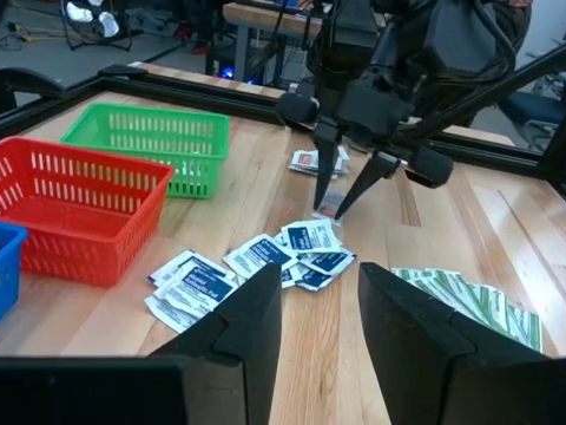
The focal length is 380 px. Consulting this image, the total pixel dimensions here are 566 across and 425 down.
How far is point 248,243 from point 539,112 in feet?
8.60

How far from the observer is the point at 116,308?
0.27 metres

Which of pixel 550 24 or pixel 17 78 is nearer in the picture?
pixel 17 78

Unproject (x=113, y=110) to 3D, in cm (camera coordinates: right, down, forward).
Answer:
(-19.4, -11.7, 44.0)

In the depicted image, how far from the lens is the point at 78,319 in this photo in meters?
0.26

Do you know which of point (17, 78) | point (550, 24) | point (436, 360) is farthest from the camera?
point (550, 24)

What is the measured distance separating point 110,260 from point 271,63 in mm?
2812

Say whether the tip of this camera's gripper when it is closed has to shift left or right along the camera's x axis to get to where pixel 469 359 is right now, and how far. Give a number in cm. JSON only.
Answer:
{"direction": "right", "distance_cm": 1.6}

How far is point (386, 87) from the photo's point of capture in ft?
1.11

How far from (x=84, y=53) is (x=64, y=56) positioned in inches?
7.77

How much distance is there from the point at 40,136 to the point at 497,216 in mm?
570

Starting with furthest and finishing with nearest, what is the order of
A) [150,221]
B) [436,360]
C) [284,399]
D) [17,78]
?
1. [17,78]
2. [150,221]
3. [284,399]
4. [436,360]

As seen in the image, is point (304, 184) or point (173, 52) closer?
point (304, 184)

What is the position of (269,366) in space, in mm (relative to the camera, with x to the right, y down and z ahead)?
(-3, 33, 81)

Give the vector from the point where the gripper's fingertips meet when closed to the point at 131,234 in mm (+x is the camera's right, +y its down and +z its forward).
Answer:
(-124, -4, 176)

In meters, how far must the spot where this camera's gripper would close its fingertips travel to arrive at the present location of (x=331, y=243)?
0.26

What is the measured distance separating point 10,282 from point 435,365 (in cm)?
27.3

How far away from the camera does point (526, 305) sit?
341mm

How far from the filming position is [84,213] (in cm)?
35.7

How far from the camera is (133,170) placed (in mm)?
343

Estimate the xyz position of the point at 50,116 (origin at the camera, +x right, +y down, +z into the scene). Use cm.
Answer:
(-31.0, -12.8, 51.0)

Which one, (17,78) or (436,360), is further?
(17,78)

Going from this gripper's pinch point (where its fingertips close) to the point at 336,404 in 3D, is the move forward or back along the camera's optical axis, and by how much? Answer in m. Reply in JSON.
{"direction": "forward", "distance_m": 0.129}

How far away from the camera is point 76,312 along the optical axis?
26.6 cm

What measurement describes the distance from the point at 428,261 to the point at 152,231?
265mm

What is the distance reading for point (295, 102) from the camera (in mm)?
401

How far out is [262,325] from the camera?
7.0cm
